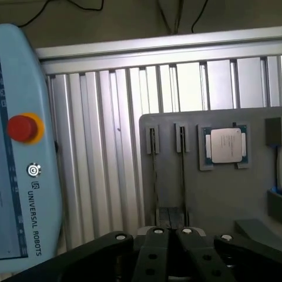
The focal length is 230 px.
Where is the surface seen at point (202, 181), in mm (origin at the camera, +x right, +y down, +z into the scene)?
(80, 52, 296)

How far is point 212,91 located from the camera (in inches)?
11.79

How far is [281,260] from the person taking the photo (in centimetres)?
8.1

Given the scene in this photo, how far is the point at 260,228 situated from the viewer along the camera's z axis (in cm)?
26.4

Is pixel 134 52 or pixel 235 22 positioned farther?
pixel 235 22

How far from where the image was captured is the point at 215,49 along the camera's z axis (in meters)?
0.30

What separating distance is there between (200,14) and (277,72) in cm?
92.5

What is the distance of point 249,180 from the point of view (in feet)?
0.96

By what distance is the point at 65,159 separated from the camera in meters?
0.31

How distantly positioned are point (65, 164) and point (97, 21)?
3.445 ft

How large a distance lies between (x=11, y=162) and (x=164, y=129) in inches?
7.49

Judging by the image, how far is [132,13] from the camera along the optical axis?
113.8cm

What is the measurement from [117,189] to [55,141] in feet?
0.34

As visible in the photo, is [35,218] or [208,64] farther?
[208,64]

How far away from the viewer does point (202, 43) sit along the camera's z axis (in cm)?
29.7

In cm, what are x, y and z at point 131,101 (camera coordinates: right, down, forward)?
(-1.3, -5.2, 30.8)

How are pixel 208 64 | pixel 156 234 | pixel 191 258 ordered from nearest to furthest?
pixel 191 258 < pixel 156 234 < pixel 208 64
